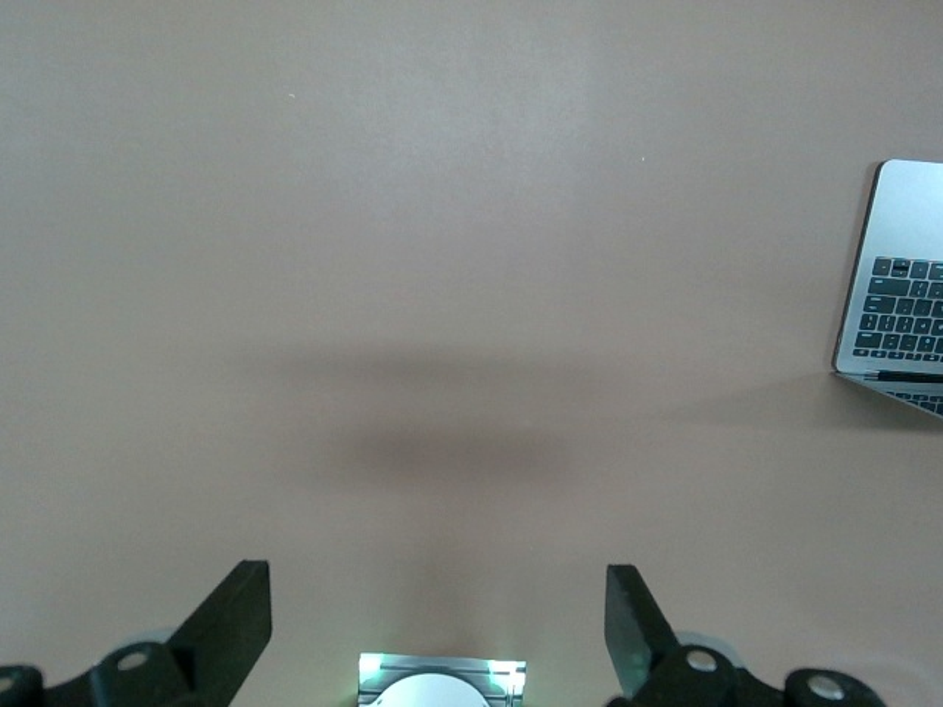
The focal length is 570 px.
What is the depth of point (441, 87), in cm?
51.6
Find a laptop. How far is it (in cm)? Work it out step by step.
Location: (889, 349)
Edges: (887, 161), (887, 395)
Span in the image = 395 - 161 = 234 px
Actual span ≈ 23.2 cm
Depth = focal length × actual span / span in the image = 570 × 23.2 / 234 = 56.5 cm
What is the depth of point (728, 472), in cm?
61.3
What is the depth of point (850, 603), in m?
0.66
